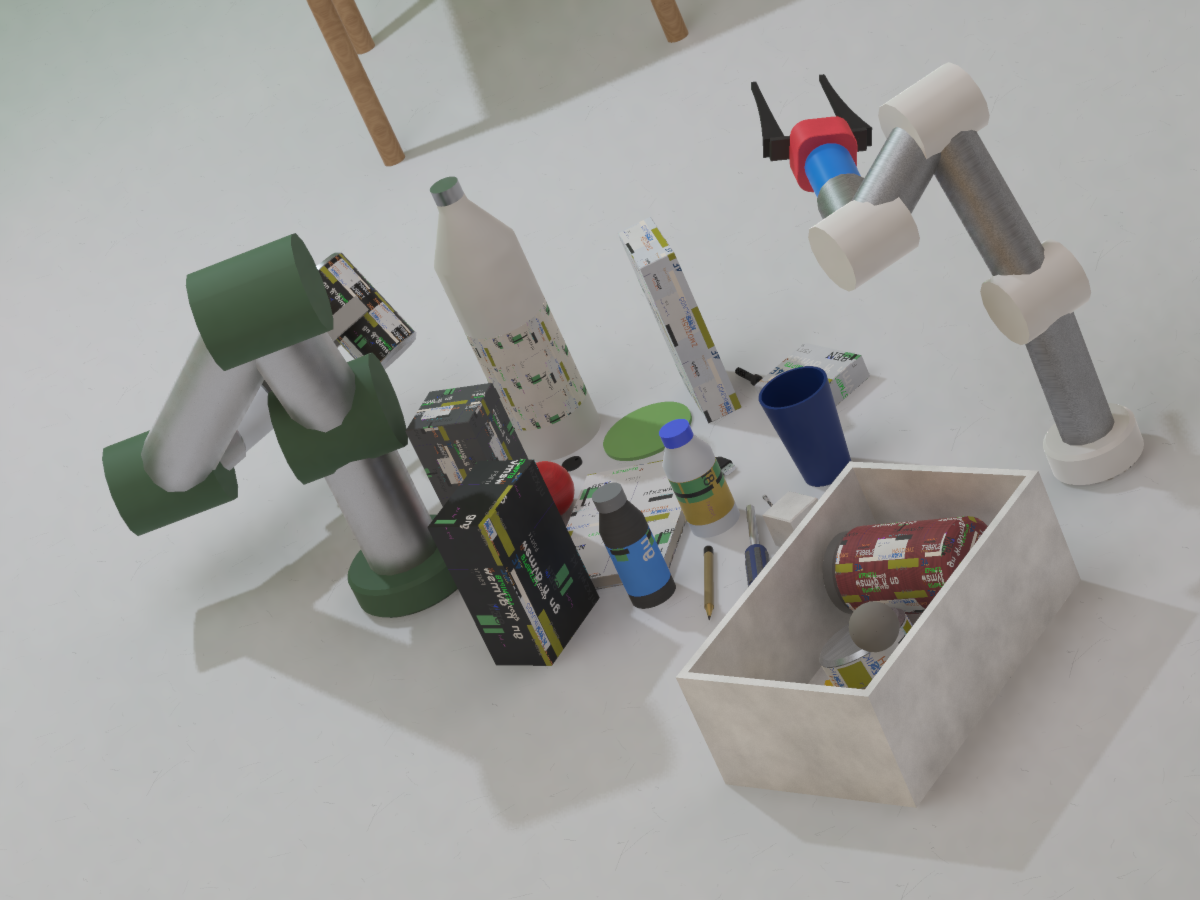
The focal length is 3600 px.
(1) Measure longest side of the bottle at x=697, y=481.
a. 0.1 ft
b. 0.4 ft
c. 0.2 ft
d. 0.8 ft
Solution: b.
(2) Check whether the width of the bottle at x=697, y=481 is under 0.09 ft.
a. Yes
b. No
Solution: b.
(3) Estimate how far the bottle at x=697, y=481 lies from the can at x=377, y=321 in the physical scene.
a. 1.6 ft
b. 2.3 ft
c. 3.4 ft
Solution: a.
